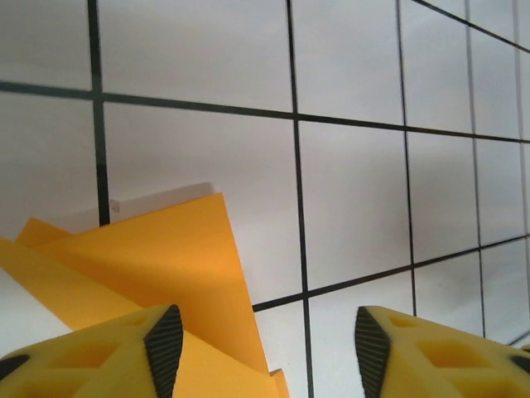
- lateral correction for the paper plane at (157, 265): Left by 0.05m.
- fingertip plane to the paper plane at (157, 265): 0.04m.
